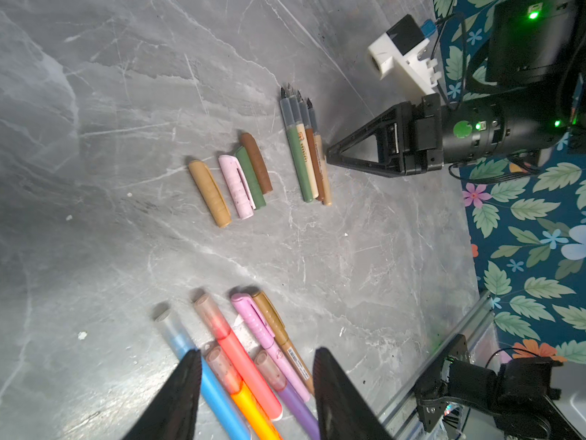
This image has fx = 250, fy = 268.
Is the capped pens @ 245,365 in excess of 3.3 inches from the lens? yes
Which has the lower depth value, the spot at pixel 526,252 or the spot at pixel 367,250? the spot at pixel 367,250
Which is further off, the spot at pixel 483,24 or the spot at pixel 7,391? the spot at pixel 483,24
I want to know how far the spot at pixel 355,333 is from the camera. approx. 13.1 inches
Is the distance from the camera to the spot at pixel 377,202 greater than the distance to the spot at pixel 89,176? yes
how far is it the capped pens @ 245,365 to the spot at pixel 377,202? approx. 11.4 inches
